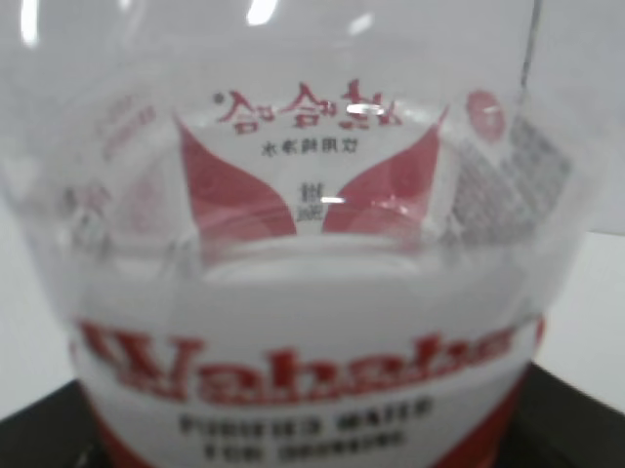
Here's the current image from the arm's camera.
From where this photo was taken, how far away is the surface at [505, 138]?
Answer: Somewhere near 0.325 meters.
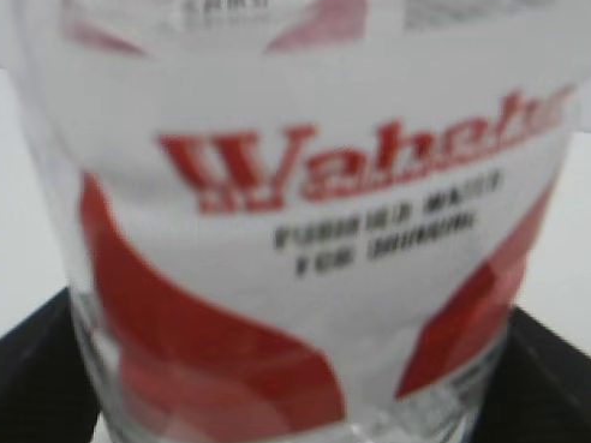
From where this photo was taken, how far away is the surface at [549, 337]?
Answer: Somewhere near 0.094 meters.
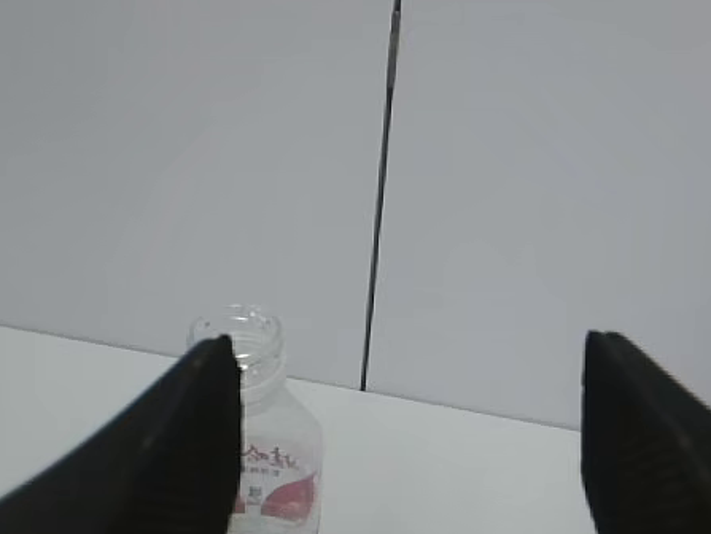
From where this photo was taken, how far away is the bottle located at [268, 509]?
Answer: Somewhere near 0.269 meters.
